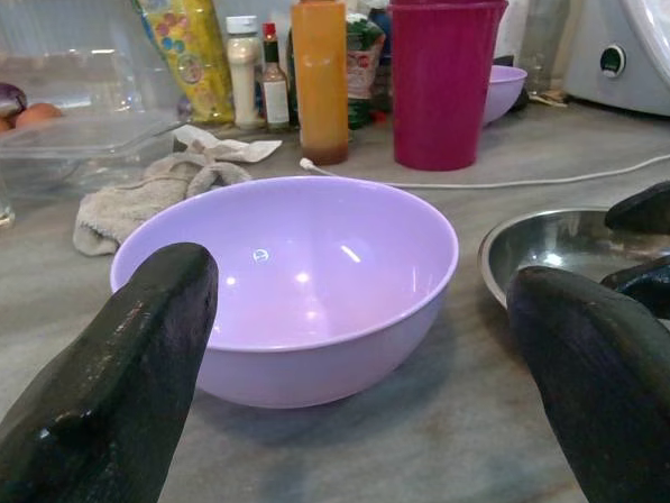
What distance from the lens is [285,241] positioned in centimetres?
26.2

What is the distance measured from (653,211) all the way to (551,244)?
54 millimetres

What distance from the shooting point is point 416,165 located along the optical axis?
45.1 cm

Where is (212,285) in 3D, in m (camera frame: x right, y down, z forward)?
(-0.027, 0.008, 0.099)

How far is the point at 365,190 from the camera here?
248 mm

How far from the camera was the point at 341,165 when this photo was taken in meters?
0.470

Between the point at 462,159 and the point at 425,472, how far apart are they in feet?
1.115

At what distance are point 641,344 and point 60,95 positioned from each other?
2.052ft

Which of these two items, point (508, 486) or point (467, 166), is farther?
point (467, 166)

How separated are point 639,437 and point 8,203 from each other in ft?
1.438

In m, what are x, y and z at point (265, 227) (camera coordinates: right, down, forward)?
(-0.039, -0.014, 0.259)

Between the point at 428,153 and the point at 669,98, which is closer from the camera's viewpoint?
the point at 428,153

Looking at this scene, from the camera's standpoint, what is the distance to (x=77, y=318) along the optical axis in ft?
0.845

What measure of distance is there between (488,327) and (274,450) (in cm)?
12.6

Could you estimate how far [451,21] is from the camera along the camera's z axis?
15.16 inches

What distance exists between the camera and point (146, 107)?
59.5cm

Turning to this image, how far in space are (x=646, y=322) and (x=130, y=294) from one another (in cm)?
8.0

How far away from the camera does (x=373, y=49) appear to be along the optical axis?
1.821ft

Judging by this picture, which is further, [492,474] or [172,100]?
[172,100]

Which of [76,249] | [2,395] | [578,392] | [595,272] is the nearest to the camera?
[578,392]

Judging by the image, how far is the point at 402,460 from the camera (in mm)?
172

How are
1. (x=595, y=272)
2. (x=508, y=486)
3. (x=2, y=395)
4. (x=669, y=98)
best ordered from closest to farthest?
(x=508, y=486)
(x=2, y=395)
(x=595, y=272)
(x=669, y=98)

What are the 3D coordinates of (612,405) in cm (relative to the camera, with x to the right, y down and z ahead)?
(4.1, 2.3, 6.6)
